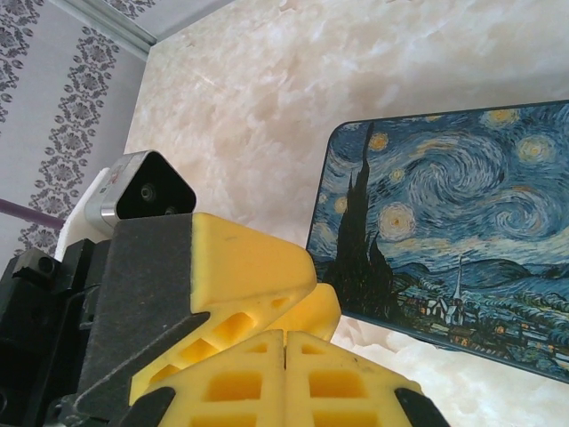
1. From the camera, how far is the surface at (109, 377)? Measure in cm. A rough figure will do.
Roughly 8 cm.
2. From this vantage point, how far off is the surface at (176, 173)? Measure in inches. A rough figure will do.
Roughly 7 in.
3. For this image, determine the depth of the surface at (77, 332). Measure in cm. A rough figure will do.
Roughly 11 cm.
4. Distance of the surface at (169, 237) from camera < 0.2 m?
Yes.
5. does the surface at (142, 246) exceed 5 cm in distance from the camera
Yes.
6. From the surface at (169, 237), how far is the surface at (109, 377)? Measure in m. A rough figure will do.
Roughly 0.04 m.
